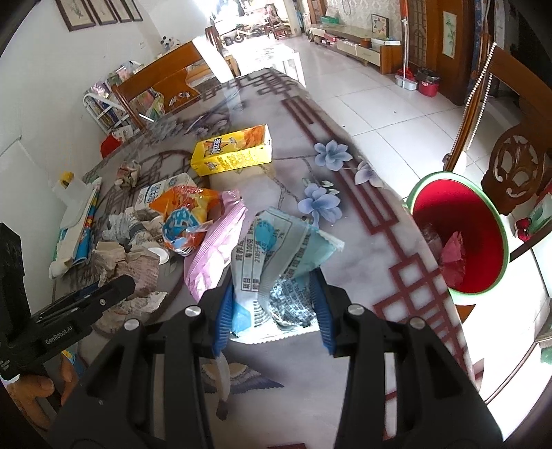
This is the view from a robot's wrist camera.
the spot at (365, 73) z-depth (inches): 71.8
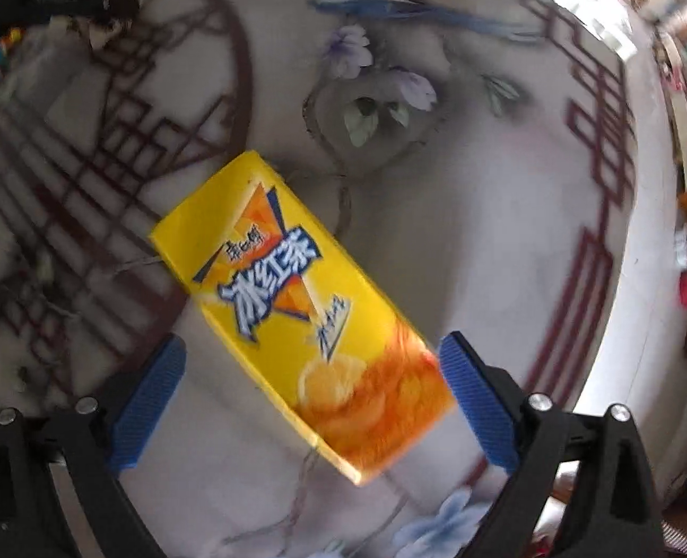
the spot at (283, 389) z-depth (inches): 4.5
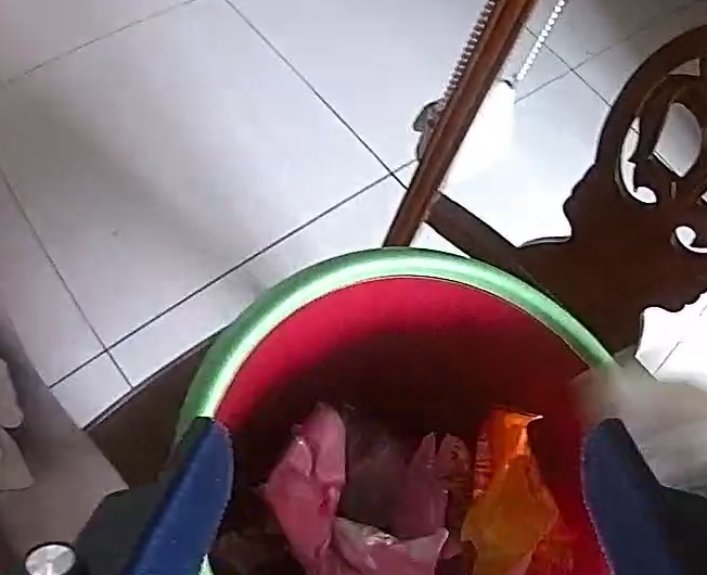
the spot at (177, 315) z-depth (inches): 39.3
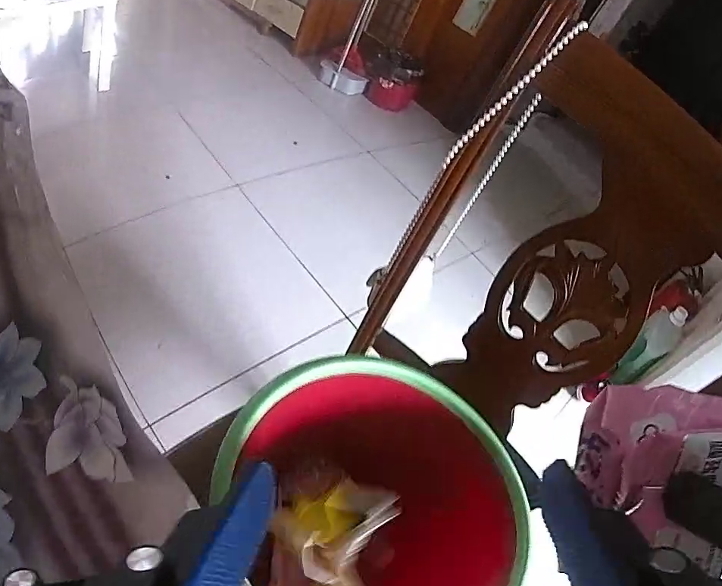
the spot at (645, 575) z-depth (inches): 2.5
